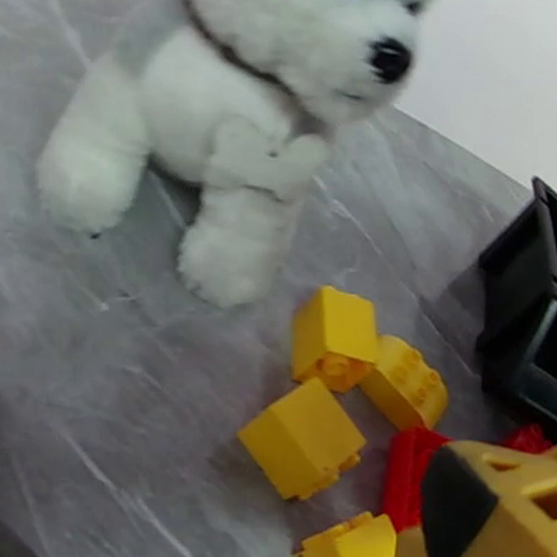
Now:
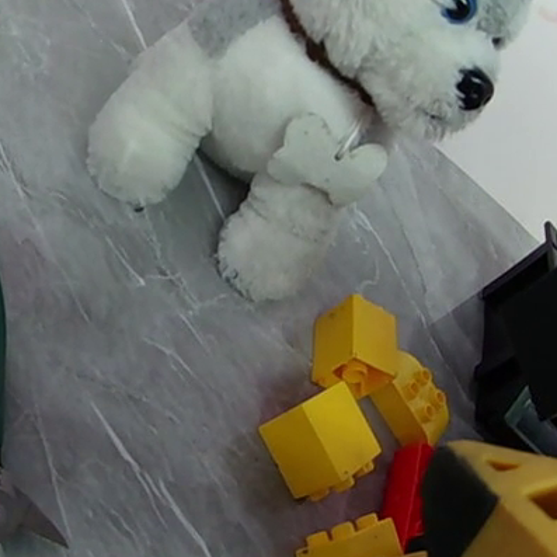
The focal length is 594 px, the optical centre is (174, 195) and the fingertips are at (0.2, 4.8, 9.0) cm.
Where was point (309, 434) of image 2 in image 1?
[285, 436]
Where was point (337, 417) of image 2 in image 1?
[311, 415]
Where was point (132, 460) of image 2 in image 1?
[107, 480]
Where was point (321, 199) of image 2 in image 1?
[268, 198]
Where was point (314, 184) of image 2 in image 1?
[255, 184]
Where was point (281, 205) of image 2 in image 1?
[231, 210]
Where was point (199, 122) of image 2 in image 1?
[136, 142]
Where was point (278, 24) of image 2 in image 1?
[190, 33]
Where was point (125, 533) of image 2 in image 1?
[106, 551]
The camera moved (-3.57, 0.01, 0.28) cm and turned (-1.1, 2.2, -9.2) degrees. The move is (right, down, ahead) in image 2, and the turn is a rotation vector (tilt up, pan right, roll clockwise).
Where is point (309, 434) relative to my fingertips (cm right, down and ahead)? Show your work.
Match in image 1: (285, 436)
Lens distortion: too large to triangulate
Depth ≈ 22.3 cm
Right of the camera ≈ 5.5 cm
Down from the camera ≈ 9.8 cm
From the fingertips = (right, down, depth) - fingertips = (5.5, 9.8, 22.3) - (0.2, 4.8, 9.0) = (5.3, 5.0, 13.3) cm
If I closed now, would that point be between the fingertips? no
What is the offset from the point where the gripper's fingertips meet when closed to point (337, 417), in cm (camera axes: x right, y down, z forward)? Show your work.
Match in image 1: (311, 415)
Lens distortion: too large to triangulate
Depth ≈ 23.1 cm
Right of the camera ≈ 6.9 cm
Down from the camera ≈ 9.4 cm
From the fingertips = (right, down, depth) - fingertips = (6.9, 9.4, 23.1) - (0.2, 4.8, 9.0) = (6.7, 4.6, 14.1) cm
If I closed now, would that point be between the fingertips? no
